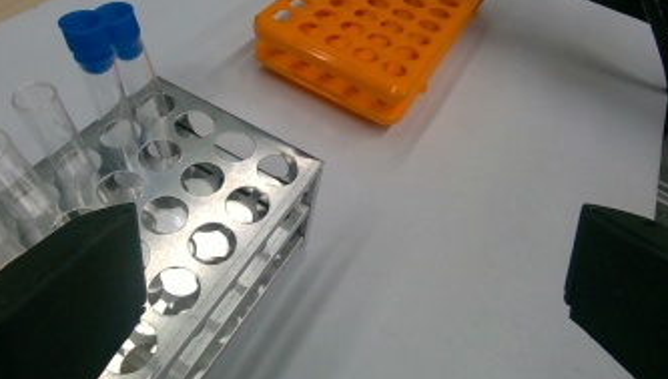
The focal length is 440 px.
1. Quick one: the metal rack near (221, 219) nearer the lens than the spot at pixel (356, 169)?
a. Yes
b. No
a.
